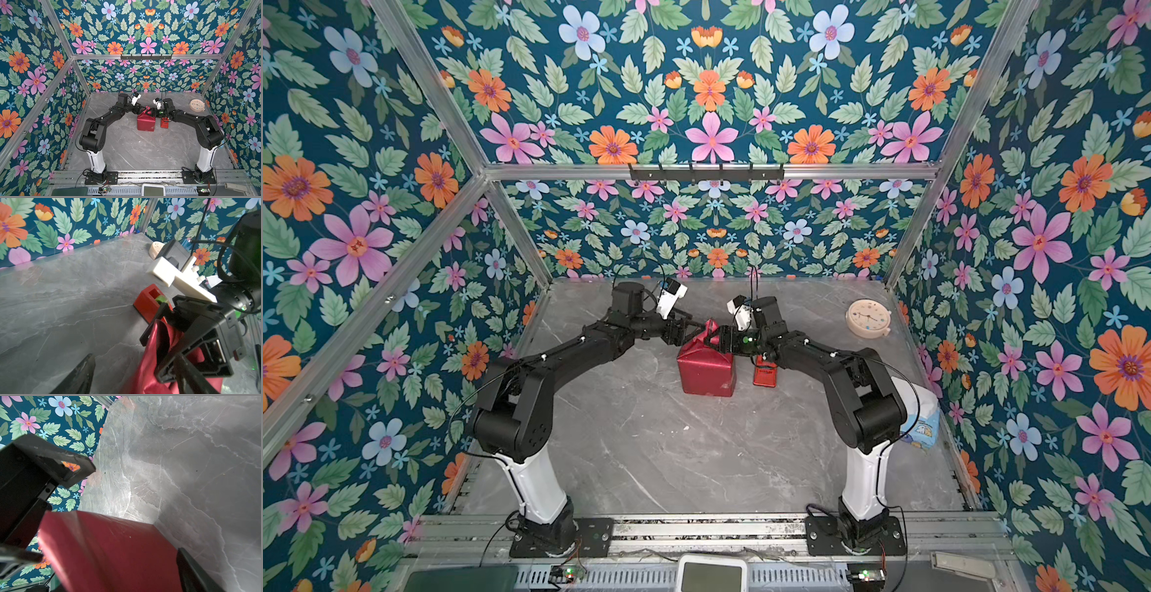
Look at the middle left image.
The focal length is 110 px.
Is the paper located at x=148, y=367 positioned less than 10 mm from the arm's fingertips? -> nope
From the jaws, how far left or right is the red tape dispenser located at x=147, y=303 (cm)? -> I'd say 3.1 cm to the right.
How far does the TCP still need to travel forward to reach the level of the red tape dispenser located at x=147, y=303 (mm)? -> Close to 187 mm.
